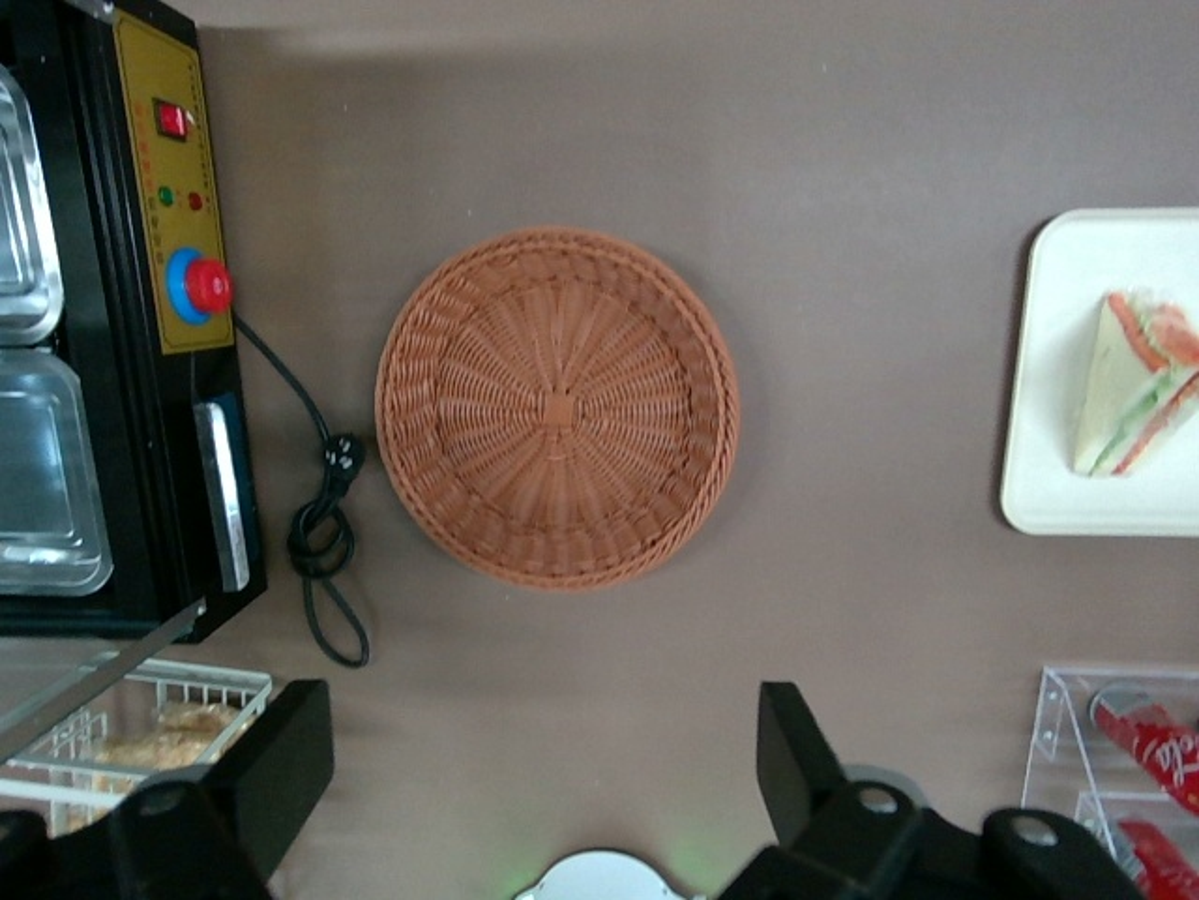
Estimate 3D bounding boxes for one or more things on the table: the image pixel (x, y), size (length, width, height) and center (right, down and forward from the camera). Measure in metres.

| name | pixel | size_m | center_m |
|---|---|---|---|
| round wicker basket | [555, 407] | [0.284, 0.282, 0.059] | [-0.035, -0.030, 0.606] |

